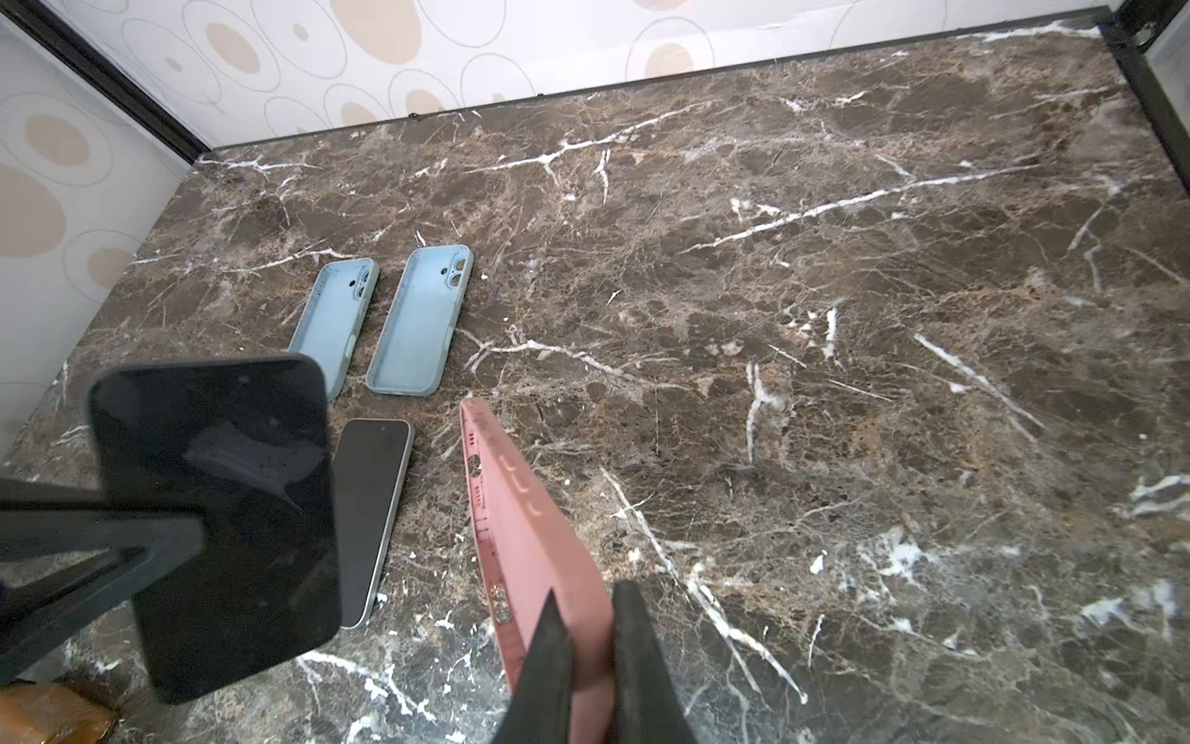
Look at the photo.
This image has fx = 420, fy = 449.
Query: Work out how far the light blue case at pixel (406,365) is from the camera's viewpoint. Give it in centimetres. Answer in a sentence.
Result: In camera coordinates, the light blue case at pixel (406,365) has a depth of 39.0 centimetres.
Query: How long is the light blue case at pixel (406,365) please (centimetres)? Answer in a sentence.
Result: The real-world length of the light blue case at pixel (406,365) comes to approximately 15.3 centimetres.
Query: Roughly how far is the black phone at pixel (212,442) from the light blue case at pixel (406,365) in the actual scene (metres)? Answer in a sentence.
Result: A string stretched from the black phone at pixel (212,442) to the light blue case at pixel (406,365) would measure 0.227 metres.
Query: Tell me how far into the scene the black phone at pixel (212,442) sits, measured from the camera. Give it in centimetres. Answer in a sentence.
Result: Looking through the camera, the black phone at pixel (212,442) is about 16.6 centimetres away.
